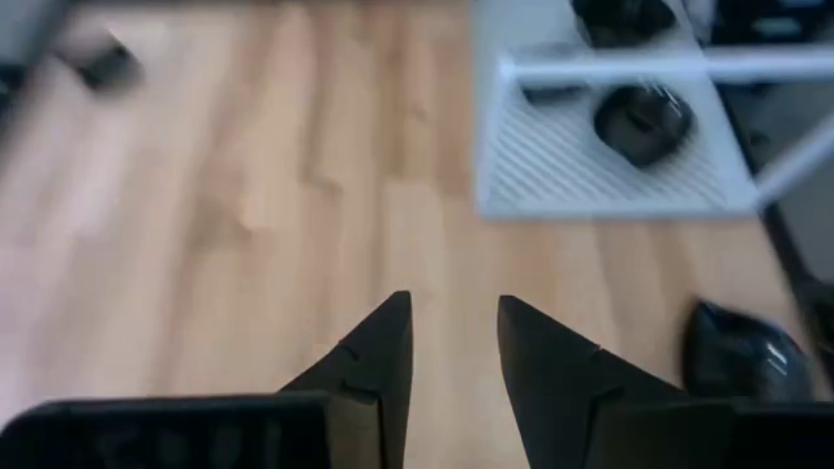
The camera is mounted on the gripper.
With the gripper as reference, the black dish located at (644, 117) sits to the right.
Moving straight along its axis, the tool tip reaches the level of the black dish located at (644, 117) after 28 cm.
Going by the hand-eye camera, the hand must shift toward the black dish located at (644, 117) up.
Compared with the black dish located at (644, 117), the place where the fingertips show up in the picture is lower.
